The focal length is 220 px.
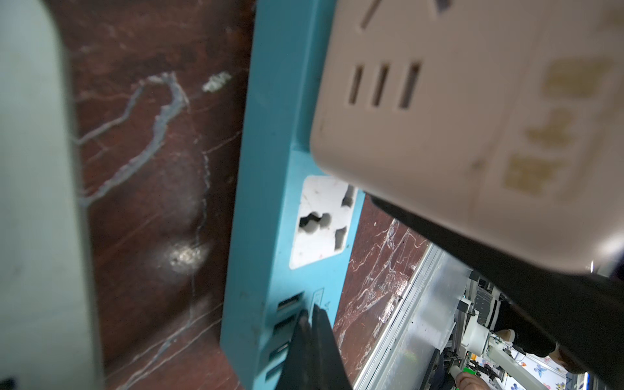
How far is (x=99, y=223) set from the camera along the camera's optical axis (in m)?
0.066

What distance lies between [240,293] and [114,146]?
6.4 centimetres

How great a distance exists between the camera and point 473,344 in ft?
2.848

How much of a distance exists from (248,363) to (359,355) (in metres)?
0.199

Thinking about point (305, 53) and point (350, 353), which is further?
point (350, 353)

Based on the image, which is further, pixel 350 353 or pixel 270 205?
pixel 350 353

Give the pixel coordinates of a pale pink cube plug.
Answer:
(456, 118)

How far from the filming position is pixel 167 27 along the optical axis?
67 millimetres

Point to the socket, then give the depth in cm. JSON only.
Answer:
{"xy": [270, 169], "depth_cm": 7.3}

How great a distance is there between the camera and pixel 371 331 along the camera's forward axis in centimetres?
25.0

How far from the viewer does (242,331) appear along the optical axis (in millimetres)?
91

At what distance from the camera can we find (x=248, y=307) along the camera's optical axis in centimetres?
8.6

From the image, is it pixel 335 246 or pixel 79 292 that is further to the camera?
pixel 335 246

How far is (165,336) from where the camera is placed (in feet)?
0.290

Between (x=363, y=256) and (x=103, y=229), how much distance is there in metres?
0.174

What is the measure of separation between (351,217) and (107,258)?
0.088m

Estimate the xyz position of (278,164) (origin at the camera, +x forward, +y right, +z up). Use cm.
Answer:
(7.1, -1.1, 0.9)

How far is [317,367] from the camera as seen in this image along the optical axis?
0.065 metres

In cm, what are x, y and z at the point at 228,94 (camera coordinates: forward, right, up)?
(8.4, -3.2, 3.6)
